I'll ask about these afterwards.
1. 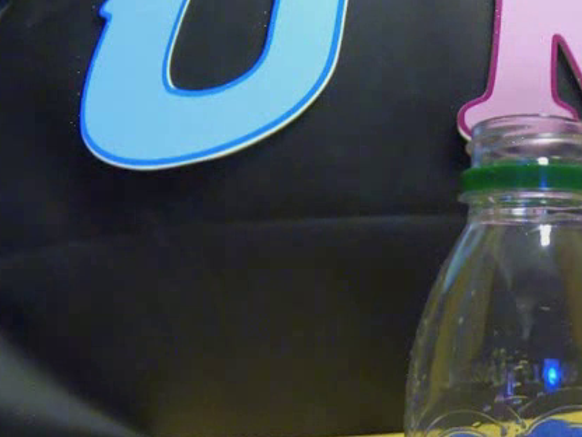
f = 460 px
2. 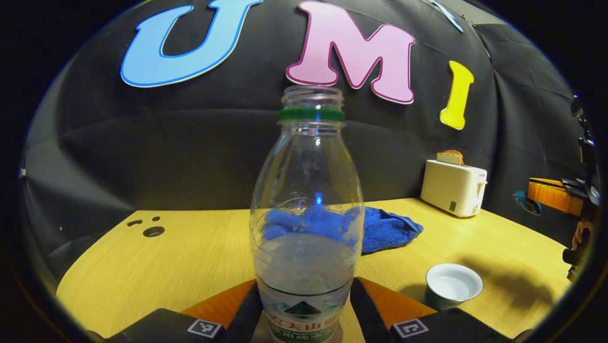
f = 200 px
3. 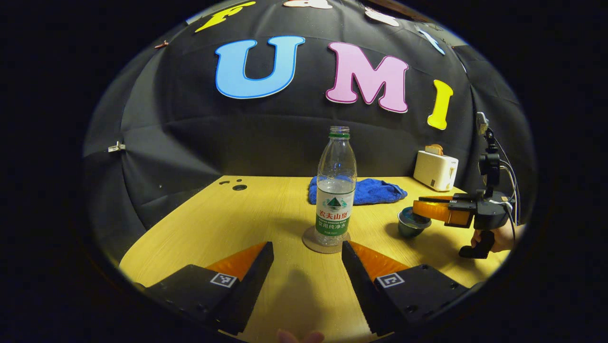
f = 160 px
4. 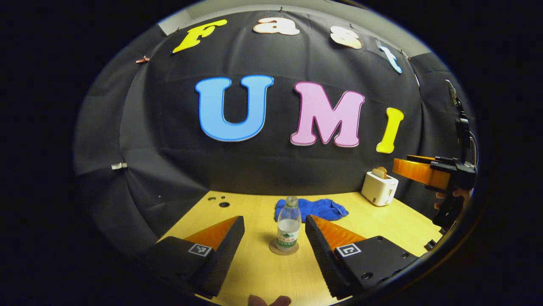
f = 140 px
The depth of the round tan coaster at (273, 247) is 33 centimeters.
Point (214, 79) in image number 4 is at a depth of 44 centimeters.
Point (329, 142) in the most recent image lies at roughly 57 centimeters from the camera.
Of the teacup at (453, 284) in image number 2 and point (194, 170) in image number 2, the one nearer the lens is the teacup at (453, 284) in image number 2.
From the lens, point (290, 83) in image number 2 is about 36 centimeters away.
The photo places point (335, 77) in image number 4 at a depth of 46 centimeters.
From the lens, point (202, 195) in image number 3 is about 41 centimeters away.
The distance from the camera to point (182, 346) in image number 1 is 47 centimeters.
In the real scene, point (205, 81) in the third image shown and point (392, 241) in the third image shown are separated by 79 centimeters, point to point.
